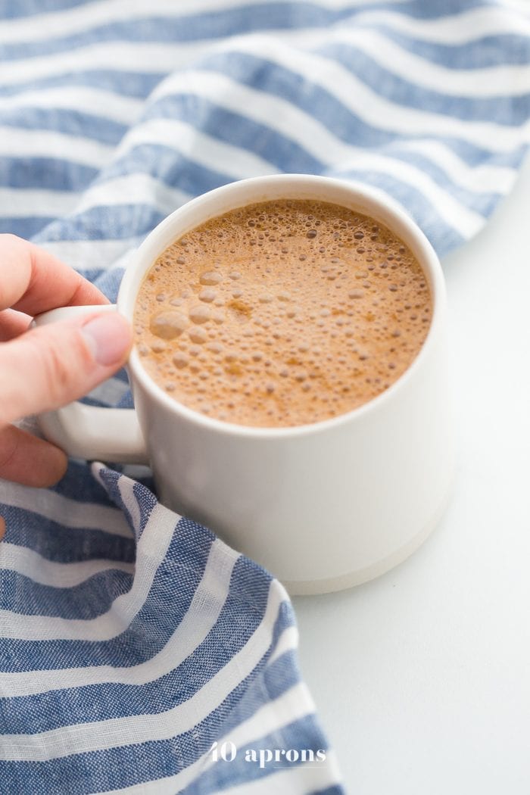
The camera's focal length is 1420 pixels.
What's the camera's distance to the mug handle at 92,419?
Options: 189 millimeters | 786 millimeters | 93 millimeters | 385 millimeters
385 millimeters
Check: the white ceramic mug at 290,471 nearer than 200 millimeters to camera?
Options: No | Yes
No
What's the range from the camera to the light brown beverage at 282,314?
Options: 371 millimeters | 174 millimeters | 81 millimeters
371 millimeters
Give me the range from the camera to the mug rim at 260,195.
Options: 807 millimeters | 392 millimeters
392 millimeters
Quick one: the spot at 216,603 or the spot at 470,120, which is farther out from the camera?
Options: the spot at 470,120 | the spot at 216,603
the spot at 470,120
Kindly provide the distance between the mug handle at 92,419 and the mug rim at 260,195.
Options: 77 millimeters | 49 millimeters | 122 millimeters
77 millimeters
